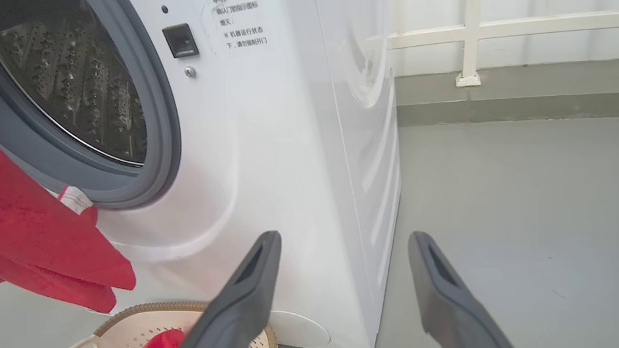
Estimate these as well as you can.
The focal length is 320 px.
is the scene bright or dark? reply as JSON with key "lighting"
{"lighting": "bright"}
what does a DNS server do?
It translates domain names into IP addresses.
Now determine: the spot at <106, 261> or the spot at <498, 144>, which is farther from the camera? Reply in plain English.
The spot at <498, 144>, I'd say.
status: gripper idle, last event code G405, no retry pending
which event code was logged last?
The last event code was G405.
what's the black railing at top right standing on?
railing is white, on a grey ledge
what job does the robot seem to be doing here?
handling laundry at a washing machine
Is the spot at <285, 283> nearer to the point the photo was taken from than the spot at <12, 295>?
yes
